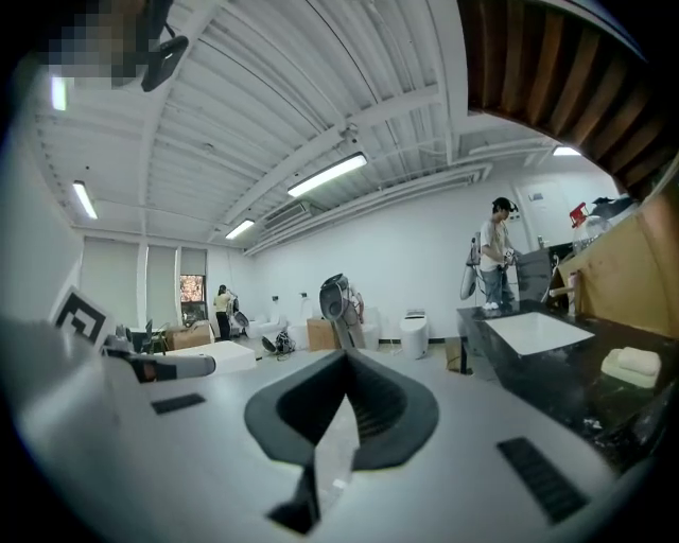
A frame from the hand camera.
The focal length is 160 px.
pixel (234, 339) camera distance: 3421mm
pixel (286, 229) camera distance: 3557mm
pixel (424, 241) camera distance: 2520mm
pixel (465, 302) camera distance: 2130mm
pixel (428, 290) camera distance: 2440mm
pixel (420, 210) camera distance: 2571mm
